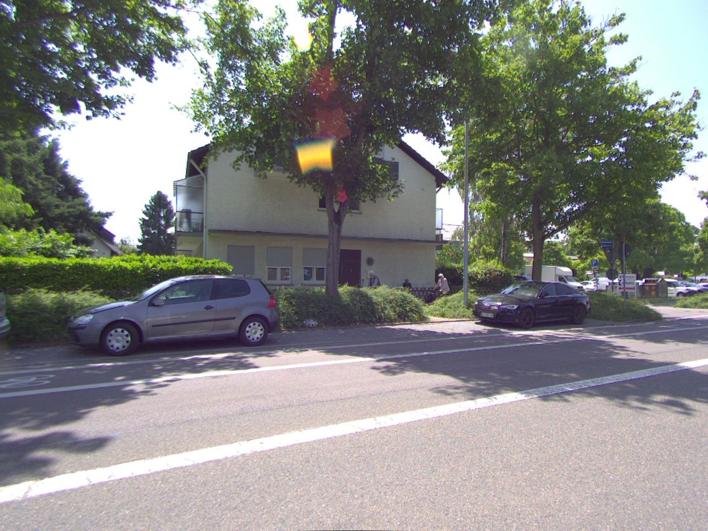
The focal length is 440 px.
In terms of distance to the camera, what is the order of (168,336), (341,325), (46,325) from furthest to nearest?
(341,325) > (46,325) > (168,336)

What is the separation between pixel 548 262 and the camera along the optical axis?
57.2 m

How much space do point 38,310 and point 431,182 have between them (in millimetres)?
19220

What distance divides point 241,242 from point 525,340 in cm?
1397

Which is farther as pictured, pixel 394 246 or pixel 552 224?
pixel 394 246

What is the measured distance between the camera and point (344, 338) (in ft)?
33.9

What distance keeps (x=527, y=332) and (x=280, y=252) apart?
41.3 feet

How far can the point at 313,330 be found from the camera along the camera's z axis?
1149 centimetres

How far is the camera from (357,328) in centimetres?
1203

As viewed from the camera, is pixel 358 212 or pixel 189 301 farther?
pixel 358 212

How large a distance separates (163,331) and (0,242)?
12118 mm

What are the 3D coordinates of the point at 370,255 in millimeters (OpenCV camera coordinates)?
(842, -528, 22758)

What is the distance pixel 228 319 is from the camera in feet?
30.2

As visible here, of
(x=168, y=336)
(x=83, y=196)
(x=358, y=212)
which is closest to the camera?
(x=168, y=336)

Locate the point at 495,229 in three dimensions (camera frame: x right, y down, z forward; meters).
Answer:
(9.38, -2.29, 28.98)

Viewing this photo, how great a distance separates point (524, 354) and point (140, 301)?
7348 mm

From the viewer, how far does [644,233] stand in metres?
35.2

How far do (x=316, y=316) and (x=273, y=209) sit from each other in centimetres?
939

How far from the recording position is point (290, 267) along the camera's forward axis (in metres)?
21.1

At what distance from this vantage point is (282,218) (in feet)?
68.7

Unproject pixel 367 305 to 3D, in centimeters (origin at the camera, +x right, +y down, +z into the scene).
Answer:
(44, 123, 1382)

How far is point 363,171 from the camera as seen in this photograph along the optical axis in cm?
1322
